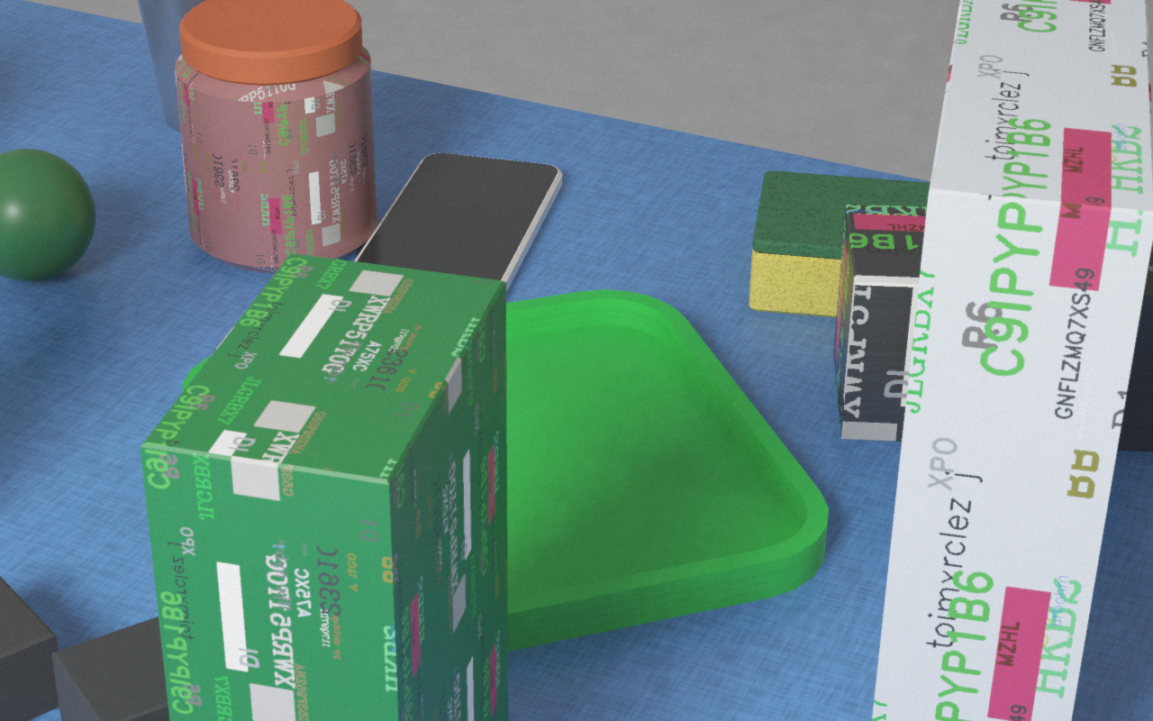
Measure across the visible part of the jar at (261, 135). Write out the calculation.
Physical size ≈ 8.2 cm
Edges: (181, 138), (373, 131)
Size in the image = √((373 − 181)² + (138 − 131)²) = 192 px
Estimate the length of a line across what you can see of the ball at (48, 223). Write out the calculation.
Physical size ≈ 5.3 cm
Edges: (48, 152), (48, 278)
Size in the image = 278 − 152 = 126 px
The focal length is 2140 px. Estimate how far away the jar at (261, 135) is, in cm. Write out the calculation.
Distance from the camera = focal length × physical size / size in the image = 2140 × 8.2 / 192 = 91.4 cm
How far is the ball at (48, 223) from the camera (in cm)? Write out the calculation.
Distance from the camera = focal length × physical size / size in the image = 2140 × 5.3 / 126 = 90.0 cm
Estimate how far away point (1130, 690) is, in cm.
69.5
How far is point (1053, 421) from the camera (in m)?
0.550
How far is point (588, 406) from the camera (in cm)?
83.5
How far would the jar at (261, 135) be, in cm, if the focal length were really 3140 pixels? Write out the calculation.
Distance from the camera = focal length × physical size / size in the image = 3140 × 8.2 / 192 = 134.1 cm
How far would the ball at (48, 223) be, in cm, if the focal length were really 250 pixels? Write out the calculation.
Distance from the camera = focal length × physical size / size in the image = 250 × 5.3 / 126 = 10.5 cm
